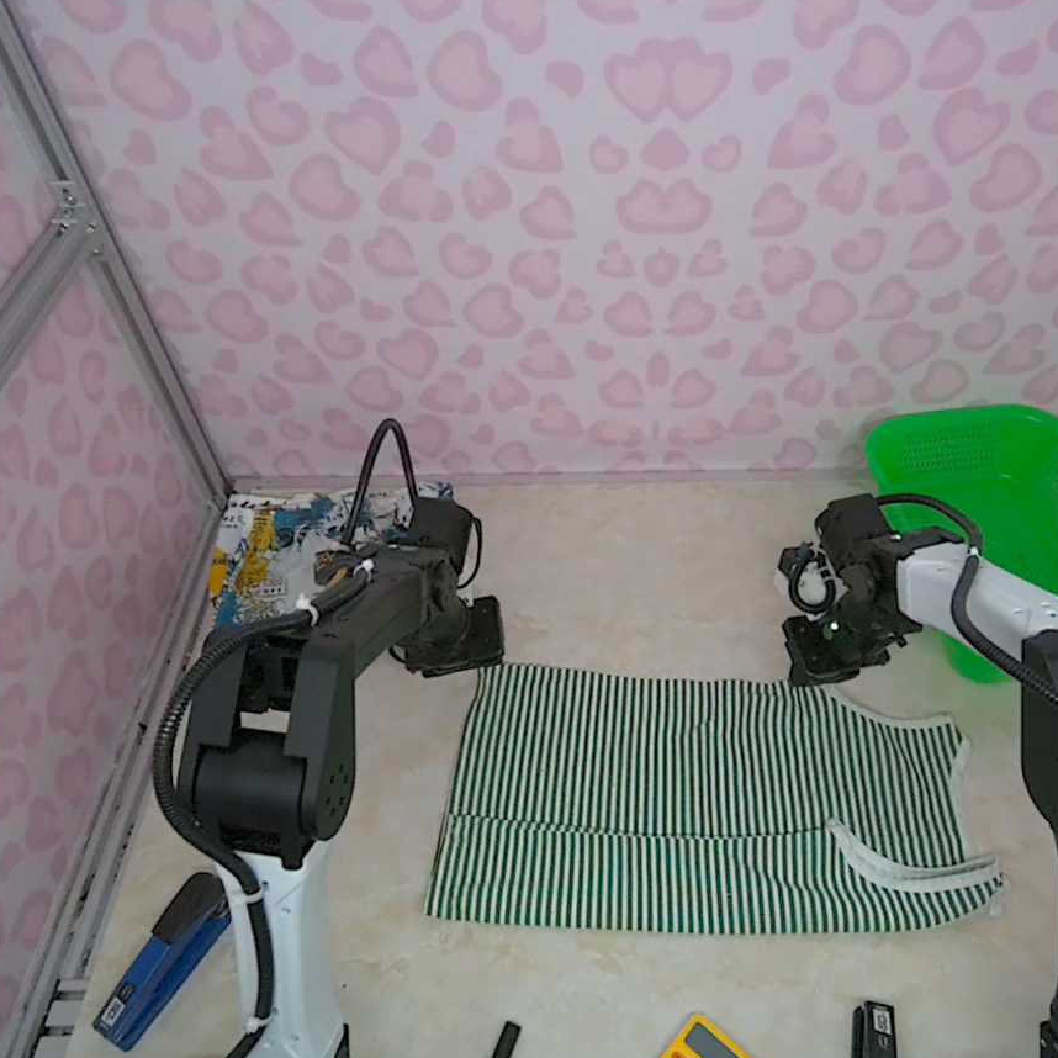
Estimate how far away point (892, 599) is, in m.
0.77
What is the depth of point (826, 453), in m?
1.25
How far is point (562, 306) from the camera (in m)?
1.07
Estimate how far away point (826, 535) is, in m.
0.89
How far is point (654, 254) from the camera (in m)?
1.02
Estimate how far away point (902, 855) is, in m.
0.90
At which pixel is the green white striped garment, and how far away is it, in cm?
(744, 804), 93.4 cm
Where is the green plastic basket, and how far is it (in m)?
(1020, 474), 1.208 m
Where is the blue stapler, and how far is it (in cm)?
(167, 964), 80.4 cm
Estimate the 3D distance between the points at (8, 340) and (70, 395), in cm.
16.6
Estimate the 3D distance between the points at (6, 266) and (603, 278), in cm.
58.8
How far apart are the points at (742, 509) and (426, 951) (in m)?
0.65
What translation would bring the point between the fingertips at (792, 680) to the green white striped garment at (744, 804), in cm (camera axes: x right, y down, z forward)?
-6.4, 11.6, -7.7
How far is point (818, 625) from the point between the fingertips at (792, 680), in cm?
11.1
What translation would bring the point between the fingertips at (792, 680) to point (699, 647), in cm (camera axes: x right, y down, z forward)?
-9.6, -3.0, 5.0
